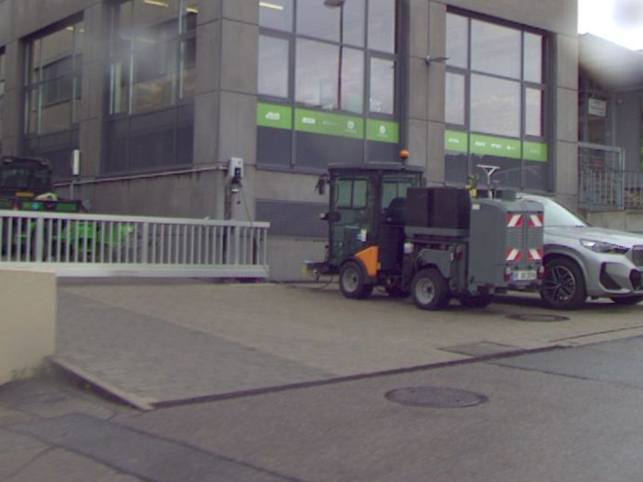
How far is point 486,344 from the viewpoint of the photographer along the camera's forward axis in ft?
32.2

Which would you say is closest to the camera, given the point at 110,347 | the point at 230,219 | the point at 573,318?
the point at 110,347

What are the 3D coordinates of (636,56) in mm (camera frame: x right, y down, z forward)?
(9858, -5623, 29761)

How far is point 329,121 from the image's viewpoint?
17.2 metres

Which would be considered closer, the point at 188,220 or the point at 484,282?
the point at 484,282

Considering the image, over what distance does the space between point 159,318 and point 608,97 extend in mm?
25010

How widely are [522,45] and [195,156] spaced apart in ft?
28.7

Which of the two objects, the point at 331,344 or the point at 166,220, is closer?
the point at 331,344

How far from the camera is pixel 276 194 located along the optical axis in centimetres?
1608

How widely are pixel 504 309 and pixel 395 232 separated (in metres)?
1.91

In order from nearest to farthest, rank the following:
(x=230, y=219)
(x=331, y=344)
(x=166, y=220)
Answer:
1. (x=331, y=344)
2. (x=166, y=220)
3. (x=230, y=219)

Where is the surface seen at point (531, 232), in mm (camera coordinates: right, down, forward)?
(2667, -112, 12117)

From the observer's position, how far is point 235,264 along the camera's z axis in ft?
49.9

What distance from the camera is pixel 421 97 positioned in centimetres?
1841

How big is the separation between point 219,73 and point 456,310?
19.4ft

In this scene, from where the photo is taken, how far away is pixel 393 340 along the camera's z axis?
9.84m

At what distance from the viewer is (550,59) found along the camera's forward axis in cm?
2135

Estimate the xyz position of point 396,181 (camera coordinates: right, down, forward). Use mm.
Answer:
(1062, -841, 13525)

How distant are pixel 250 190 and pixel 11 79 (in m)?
9.96

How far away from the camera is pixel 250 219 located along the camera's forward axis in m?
15.7

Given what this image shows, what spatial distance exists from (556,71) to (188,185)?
9.67m

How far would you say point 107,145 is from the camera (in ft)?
62.0

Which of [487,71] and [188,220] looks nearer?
[188,220]
